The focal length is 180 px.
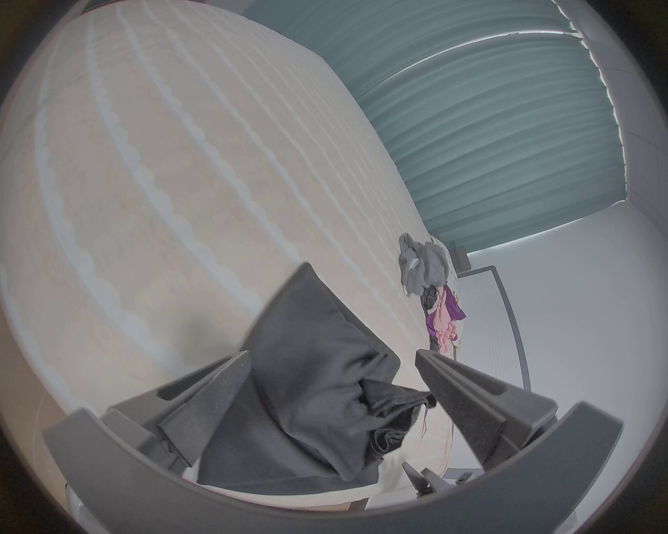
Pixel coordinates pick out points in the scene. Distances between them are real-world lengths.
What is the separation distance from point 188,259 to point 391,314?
1.186 feet

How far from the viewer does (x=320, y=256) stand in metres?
0.242

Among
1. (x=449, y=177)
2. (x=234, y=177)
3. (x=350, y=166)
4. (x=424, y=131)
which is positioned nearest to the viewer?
(x=234, y=177)

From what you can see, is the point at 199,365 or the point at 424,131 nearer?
the point at 199,365

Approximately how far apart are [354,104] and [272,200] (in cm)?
105.3

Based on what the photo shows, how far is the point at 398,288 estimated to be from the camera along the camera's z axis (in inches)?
17.16

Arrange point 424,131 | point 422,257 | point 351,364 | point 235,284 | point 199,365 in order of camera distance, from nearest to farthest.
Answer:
point 199,365, point 235,284, point 351,364, point 422,257, point 424,131

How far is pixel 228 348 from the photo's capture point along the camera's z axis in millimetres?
124

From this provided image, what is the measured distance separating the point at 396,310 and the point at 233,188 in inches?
15.00

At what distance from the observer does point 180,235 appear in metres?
0.116

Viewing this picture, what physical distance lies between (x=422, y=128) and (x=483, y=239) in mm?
1145

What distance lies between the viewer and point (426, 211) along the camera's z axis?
58.78 inches

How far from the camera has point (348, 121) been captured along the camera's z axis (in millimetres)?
552

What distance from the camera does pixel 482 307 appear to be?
3.428 feet

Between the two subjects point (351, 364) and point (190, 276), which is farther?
point (351, 364)

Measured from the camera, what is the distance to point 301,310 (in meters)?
0.181

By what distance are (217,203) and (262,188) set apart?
6.2 cm

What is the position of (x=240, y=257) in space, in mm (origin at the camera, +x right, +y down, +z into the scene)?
(-85, -10, 155)

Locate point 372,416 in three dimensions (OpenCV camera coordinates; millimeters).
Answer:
(47, 179, 176)

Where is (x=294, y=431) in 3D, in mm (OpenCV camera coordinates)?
(-34, 144, 122)

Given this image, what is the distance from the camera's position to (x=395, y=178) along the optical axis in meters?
0.877

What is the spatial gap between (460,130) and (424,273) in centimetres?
133.3
